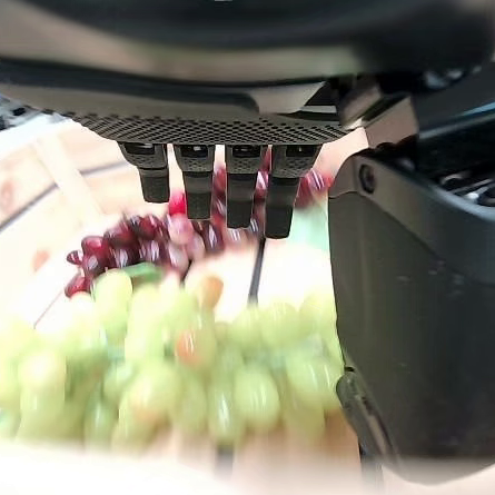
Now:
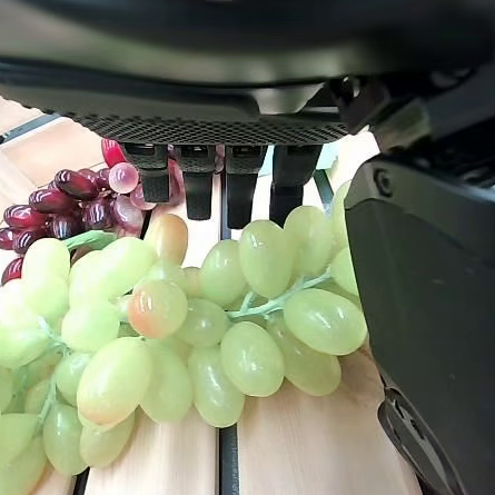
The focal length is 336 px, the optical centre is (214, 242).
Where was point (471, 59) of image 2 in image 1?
on the gripper
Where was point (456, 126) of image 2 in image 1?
on the gripper
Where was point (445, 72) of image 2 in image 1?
on the gripper
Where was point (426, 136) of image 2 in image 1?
on the gripper
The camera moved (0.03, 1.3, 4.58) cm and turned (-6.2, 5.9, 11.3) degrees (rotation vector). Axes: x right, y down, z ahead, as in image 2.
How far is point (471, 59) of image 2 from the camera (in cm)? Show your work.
Same point in image 1: it moves with the camera, so can't triangulate
Depth by eye ≈ 4.7 cm
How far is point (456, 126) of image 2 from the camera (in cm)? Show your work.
Same point in image 1: it moves with the camera, so can't triangulate
Depth by eye ≈ 4.9 cm
